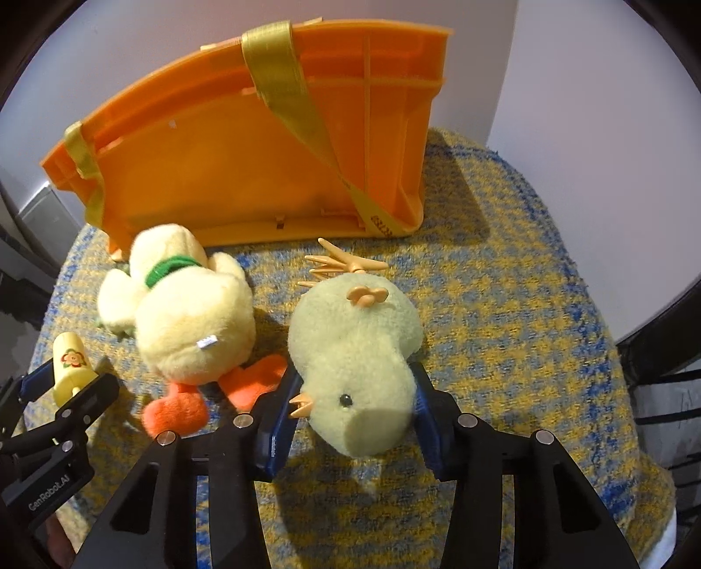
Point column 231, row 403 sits 13 cm from the camera.
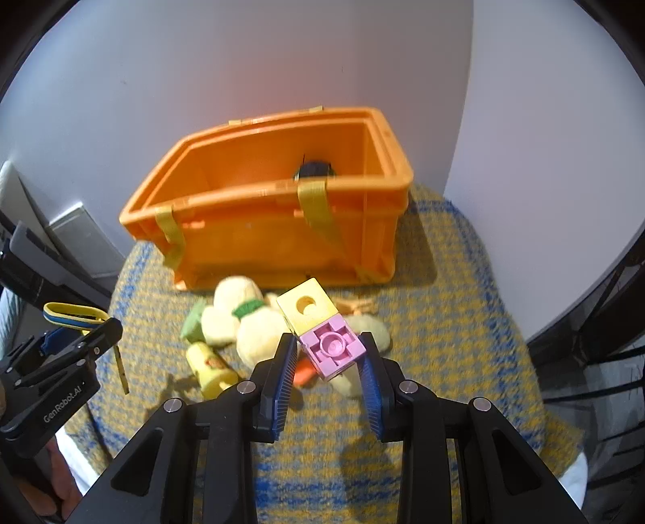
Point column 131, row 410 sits 19 cm from the camera.
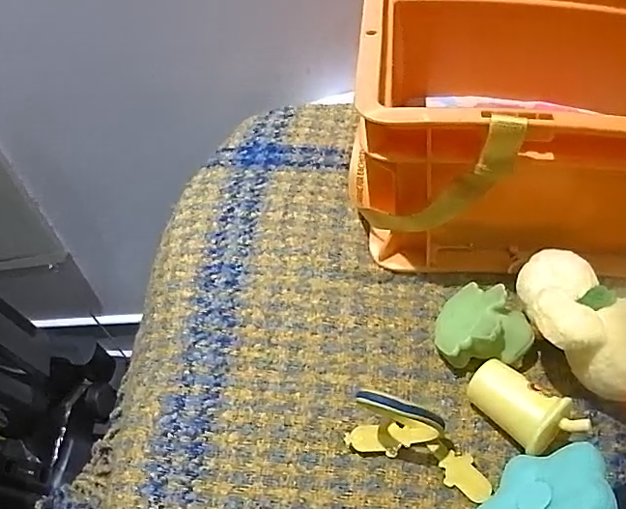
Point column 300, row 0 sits 51 cm from the camera.
